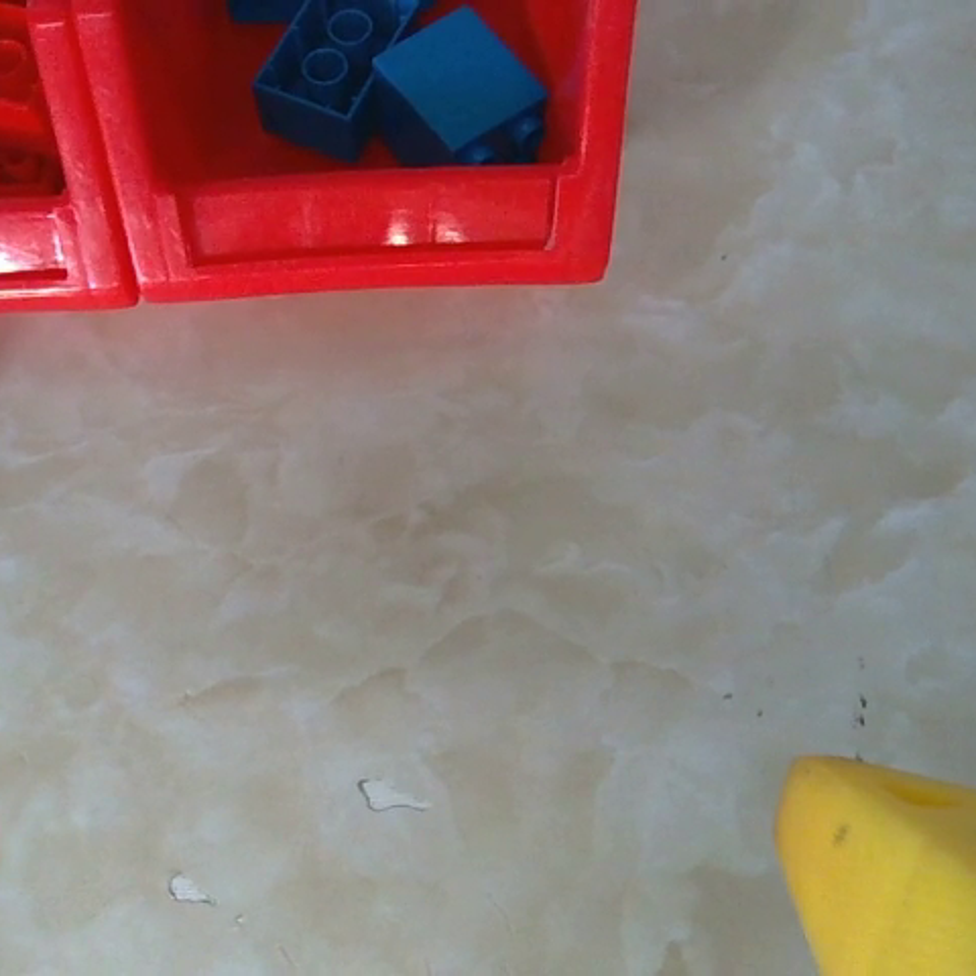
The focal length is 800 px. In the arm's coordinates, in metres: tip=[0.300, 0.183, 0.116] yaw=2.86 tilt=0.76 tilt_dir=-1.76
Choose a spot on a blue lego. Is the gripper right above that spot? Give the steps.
Blue lego: at (458, 102)
Going straight down, the gripper lands at: (421, 774)
Error right in the image ≈ 0.014 m
Error up in the image ≈ 0.170 m
Image right, in the arm's axes = (cos(yaw), sin(yaw)) = (cos(2.86), sin(2.86)) = (-0.961, 0.278)
Image up, in the arm's axes = (-sin(yaw), cos(yaw)) = (-0.278, -0.961)
Move = error right × image right + error up × image up = 0.014 × (-0.961, 0.278) + 0.170 × (-0.278, -0.961) = (-0.061, -0.159) m
New position = tip + move = (0.300, 0.183) + (-0.061, -0.159) = (0.239, 0.024) m
Length of the move = √((-0.061)² + (-0.159)²) = 0.170 m
Lined up (within 0.02 m)? 0.170 ≥ 0.02, so no
